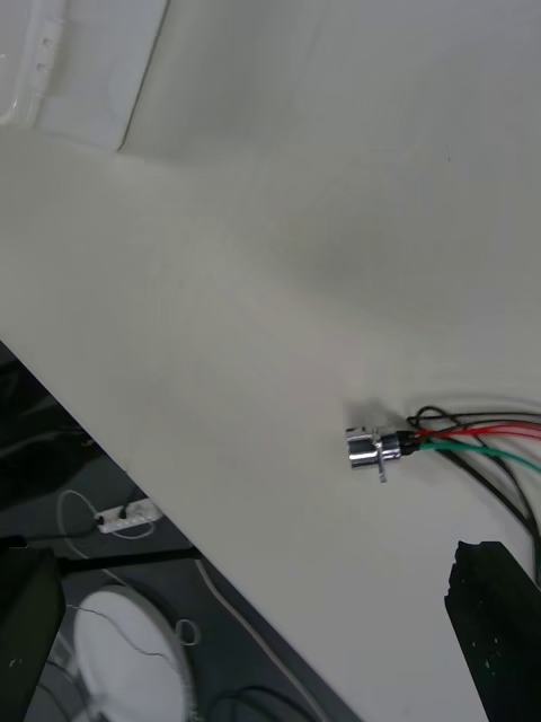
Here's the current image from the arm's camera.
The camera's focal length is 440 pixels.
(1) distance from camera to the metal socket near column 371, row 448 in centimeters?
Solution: About 27.3 cm.
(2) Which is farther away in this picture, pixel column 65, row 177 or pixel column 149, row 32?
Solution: Farther: pixel column 65, row 177
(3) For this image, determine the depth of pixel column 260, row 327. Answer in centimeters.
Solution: Its depth is about 33.0 cm.
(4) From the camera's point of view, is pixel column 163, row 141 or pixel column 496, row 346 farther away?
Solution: Pixel column 163, row 141 is deeper.
